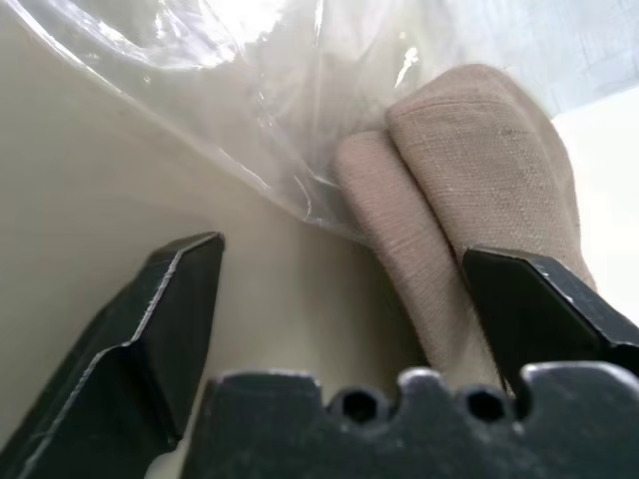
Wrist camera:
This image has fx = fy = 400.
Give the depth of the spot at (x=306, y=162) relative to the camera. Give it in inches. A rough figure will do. The camera is 5 in from the spot at (x=306, y=162).
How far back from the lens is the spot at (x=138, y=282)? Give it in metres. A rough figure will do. Depth: 0.07 m.
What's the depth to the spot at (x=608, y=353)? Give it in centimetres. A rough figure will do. Its depth is about 6 cm.
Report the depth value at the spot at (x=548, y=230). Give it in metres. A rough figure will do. Maybe 0.12 m.
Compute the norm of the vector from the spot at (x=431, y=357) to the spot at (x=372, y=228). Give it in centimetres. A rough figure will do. Around 4 cm, point to point.
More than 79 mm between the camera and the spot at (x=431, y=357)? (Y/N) Y.
